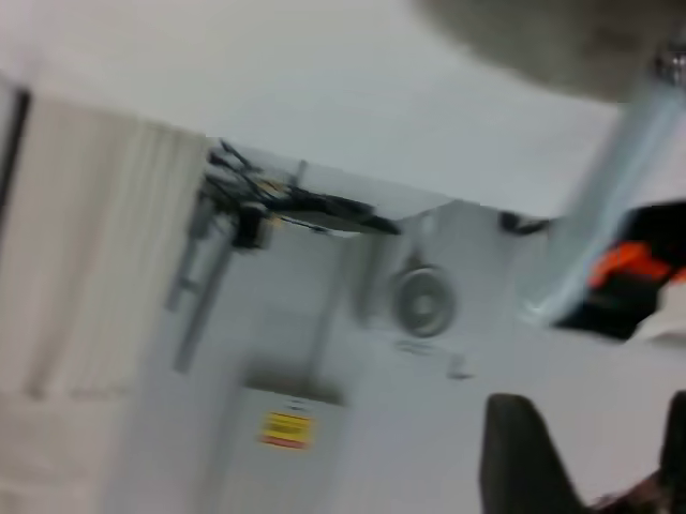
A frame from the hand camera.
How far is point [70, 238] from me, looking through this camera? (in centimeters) 70.7
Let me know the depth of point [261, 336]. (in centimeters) 266.1
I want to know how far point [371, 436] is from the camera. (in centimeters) 271.6
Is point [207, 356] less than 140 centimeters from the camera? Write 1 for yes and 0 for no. 0
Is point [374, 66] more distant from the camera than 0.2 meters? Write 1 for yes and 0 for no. 1
